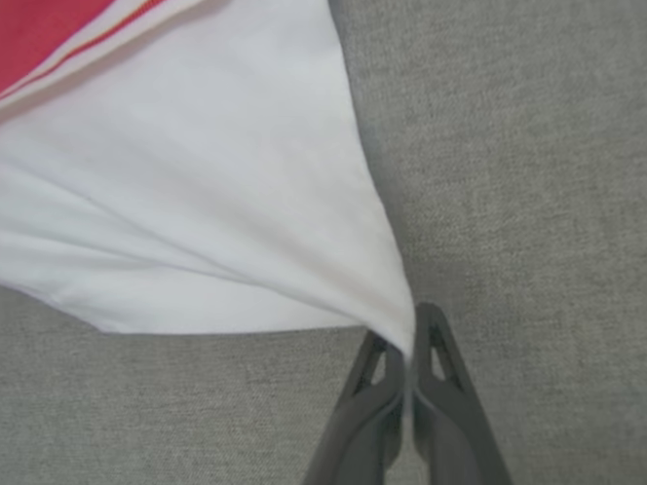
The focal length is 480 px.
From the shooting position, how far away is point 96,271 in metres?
0.137

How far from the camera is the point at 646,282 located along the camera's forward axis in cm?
9.2

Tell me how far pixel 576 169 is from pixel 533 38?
0.102 feet

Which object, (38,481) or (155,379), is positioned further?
(38,481)

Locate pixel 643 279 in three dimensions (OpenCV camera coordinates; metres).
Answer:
(0.068, 0.008, 0.092)

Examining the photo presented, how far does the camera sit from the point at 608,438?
3.73 inches

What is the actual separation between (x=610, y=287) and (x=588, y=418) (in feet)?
0.098

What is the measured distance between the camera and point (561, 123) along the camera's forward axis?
0.331 feet

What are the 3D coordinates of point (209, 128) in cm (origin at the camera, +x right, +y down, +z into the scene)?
(-2.7, -2.7, 12.4)

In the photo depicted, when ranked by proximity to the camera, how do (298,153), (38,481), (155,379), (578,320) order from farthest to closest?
(38,481) → (155,379) → (298,153) → (578,320)

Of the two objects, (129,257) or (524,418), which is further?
(129,257)

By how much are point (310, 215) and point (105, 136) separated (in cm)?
5.7

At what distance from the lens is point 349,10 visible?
0.400 feet

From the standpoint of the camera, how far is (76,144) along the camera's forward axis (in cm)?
13.3

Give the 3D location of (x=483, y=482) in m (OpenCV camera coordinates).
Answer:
(0.020, 0.031, 0.057)

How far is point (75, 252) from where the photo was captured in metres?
0.138

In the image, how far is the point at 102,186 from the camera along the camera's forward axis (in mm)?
128

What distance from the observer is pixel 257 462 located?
5.21 inches

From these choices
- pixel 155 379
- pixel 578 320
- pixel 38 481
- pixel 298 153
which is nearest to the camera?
pixel 578 320

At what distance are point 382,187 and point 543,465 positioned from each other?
0.250ft

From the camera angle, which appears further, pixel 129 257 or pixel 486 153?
pixel 129 257

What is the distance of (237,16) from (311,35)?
1.8 centimetres

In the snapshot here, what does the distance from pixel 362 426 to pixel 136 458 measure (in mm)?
107
